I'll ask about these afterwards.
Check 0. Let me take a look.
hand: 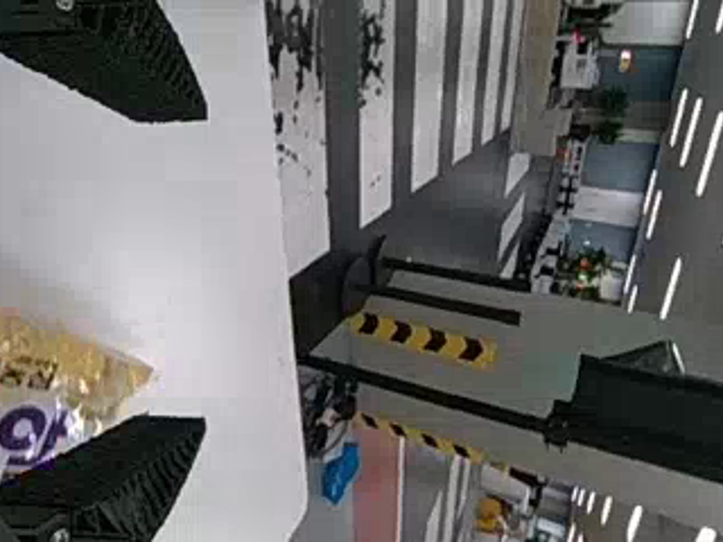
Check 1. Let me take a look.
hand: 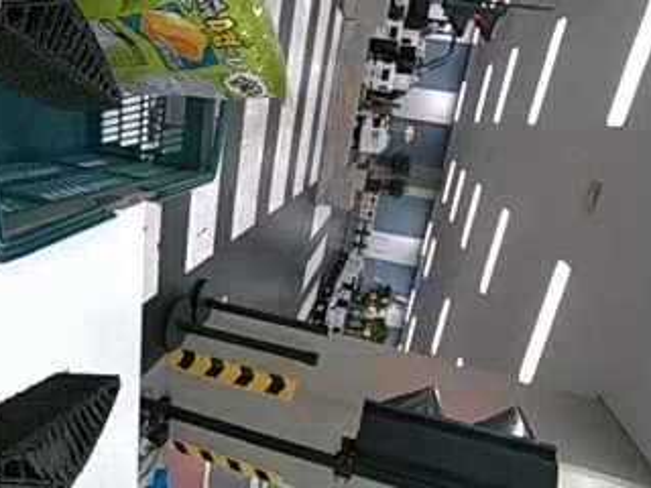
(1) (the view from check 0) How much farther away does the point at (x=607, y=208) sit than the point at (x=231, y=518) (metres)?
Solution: 12.64
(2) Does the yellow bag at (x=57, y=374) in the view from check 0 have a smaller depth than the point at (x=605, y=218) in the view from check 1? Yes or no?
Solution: Yes.
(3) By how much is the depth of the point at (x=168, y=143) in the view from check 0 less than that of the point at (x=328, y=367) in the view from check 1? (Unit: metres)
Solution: 2.40
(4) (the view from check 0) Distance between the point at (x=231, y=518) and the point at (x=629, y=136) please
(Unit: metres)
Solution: 14.48
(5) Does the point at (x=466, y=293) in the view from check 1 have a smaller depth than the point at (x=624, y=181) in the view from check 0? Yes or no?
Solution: Yes.
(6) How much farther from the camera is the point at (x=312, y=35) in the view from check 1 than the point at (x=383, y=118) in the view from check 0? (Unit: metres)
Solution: 1.78
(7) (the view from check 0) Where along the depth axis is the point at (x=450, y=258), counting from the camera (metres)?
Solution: 4.53
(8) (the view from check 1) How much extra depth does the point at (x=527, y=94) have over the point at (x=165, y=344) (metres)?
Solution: 3.95
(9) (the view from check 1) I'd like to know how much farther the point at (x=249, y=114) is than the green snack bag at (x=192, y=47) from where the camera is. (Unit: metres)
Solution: 2.79
